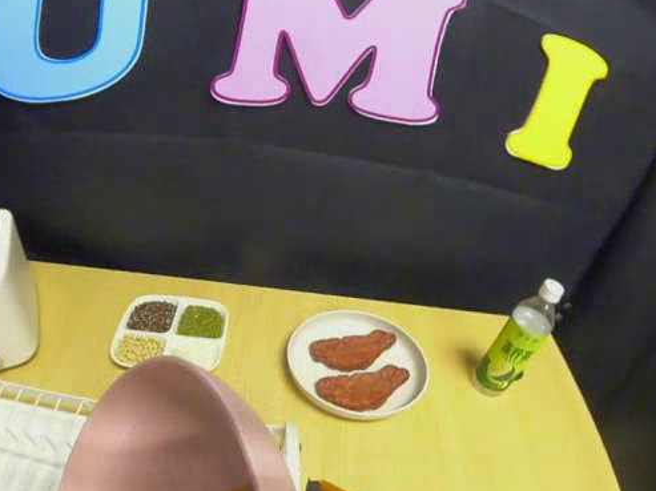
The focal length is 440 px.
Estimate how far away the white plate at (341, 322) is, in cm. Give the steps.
Physical size ≈ 19.6 cm
Opposite edges: (288, 365), (426, 365)
Apparent size = 426 - 288 = 138 px
Distance = focal length × physical size / apparent size = 440 × 19.6 / 138 = 62.5 cm
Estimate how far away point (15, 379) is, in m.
0.484
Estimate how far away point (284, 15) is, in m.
0.476
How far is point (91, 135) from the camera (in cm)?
58.4
